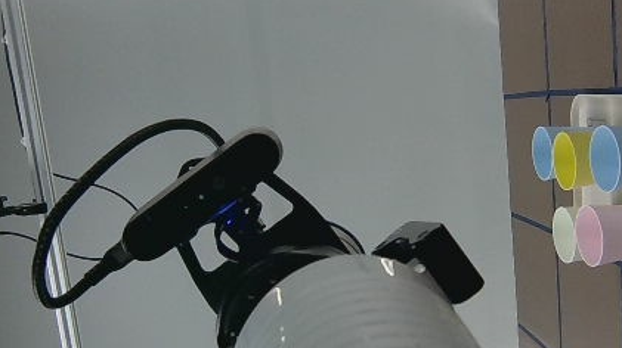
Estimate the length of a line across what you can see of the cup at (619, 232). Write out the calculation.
Actual size ≈ 6.6 cm
Edges: (619, 205), (619, 260)
Size in the image = 260 - 205 = 55 px
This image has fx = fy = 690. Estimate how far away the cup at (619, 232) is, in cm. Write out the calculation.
Distance = focal length · actual size / size in the image = 690 · 6.6 / 55 = 82.8 cm
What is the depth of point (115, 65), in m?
2.270
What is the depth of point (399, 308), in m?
0.157
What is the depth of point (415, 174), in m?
2.382
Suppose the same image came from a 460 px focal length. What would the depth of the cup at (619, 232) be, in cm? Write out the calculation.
Distance = focal length · actual size / size in the image = 460 · 6.6 / 55 = 55.2 cm
